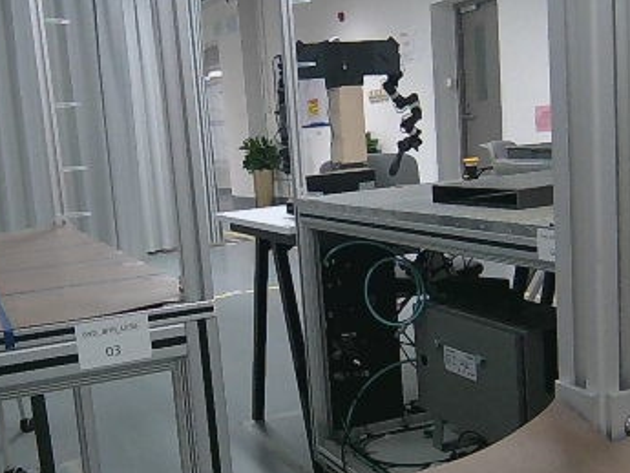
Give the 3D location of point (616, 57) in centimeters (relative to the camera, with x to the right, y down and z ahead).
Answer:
(12.6, -7.5, 36.6)

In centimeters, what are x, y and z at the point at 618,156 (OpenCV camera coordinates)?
(13.0, -3.4, 37.4)

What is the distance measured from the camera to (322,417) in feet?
7.736

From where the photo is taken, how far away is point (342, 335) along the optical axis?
7.866ft

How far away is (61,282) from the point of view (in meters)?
1.161

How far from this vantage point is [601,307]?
0.376 m

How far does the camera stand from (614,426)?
14.93 inches

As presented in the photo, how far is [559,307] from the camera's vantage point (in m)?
0.398

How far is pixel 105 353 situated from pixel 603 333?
0.642 metres

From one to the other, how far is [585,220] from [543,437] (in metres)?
0.100

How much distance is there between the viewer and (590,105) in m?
0.365

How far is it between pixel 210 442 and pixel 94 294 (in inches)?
9.36

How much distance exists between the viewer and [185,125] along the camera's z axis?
92.4 cm

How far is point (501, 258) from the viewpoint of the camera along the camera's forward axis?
1.470 m

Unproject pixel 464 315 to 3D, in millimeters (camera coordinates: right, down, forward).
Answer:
(362, 192, 2073)

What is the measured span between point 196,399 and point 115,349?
0.112 meters

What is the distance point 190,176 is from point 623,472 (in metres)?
0.656

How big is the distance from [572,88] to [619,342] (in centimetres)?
11.5
